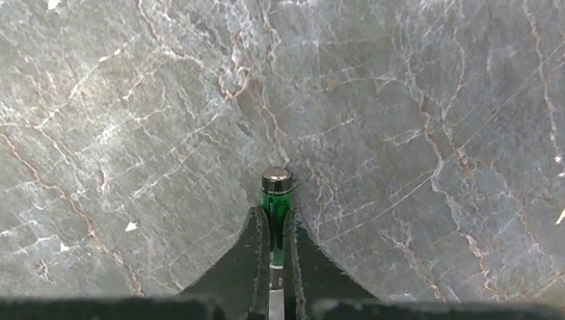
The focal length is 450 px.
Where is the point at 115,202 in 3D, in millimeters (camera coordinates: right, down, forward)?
(-54, 14, 146)

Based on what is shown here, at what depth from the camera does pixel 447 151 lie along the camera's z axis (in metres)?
0.153

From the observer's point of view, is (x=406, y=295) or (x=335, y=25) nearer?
(x=335, y=25)

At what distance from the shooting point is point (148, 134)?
0.139m

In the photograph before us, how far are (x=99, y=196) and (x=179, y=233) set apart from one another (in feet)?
0.094

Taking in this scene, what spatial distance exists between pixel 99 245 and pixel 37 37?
69mm

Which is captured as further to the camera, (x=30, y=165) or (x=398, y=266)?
(x=398, y=266)

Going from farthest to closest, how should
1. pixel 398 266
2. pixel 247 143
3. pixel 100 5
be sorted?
pixel 398 266 → pixel 247 143 → pixel 100 5

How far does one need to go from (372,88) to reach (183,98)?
0.059 m

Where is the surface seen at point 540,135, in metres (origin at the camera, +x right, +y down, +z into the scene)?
(0.090, -0.008, 0.155)

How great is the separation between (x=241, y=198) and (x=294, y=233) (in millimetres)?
40

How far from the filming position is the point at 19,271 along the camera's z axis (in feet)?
0.499

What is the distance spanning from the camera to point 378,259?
0.167 meters

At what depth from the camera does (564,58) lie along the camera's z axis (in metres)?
0.145

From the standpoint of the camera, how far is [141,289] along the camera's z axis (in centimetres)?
16.0

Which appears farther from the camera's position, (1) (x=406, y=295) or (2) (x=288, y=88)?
(1) (x=406, y=295)

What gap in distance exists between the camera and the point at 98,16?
0.124 m

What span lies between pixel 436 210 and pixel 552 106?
0.052 metres

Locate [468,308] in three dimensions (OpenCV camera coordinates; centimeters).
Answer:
(1.4, 1.1, 3.4)

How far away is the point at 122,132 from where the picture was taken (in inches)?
5.42

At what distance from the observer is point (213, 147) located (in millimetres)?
143

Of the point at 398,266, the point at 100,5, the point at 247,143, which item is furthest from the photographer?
the point at 398,266

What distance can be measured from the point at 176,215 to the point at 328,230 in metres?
0.053
